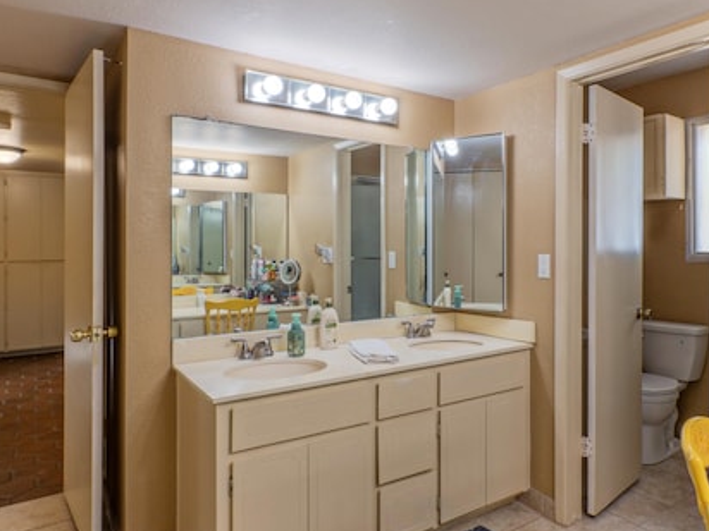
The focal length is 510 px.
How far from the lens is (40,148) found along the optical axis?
479 centimetres

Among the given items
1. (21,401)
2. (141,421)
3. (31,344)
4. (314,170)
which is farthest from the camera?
(31,344)

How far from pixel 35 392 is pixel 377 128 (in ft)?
13.1

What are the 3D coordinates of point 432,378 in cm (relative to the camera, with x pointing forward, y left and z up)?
(224, -35, -49)

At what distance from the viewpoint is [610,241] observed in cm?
246

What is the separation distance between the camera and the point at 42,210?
6.15 meters

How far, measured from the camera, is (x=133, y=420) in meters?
2.17

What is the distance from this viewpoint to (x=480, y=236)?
281 centimetres

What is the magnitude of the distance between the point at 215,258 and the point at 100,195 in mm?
540

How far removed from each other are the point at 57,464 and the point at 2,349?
137 inches

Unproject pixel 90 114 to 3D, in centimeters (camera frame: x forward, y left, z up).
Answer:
(211, 105, 61)

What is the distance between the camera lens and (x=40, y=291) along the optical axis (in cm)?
618

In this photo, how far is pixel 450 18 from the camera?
1.93m

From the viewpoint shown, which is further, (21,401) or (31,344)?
(31,344)

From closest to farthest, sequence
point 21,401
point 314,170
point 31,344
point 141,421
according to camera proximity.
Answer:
point 141,421, point 314,170, point 21,401, point 31,344

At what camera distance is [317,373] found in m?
2.06

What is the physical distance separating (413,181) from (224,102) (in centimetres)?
112

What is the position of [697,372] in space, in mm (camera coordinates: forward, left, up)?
(3050, -2110, -652)

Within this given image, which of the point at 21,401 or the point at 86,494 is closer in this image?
the point at 86,494

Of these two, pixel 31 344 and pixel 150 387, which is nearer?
pixel 150 387

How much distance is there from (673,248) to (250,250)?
8.75 feet

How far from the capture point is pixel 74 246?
2.45m

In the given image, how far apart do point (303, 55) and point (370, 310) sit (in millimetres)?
1318
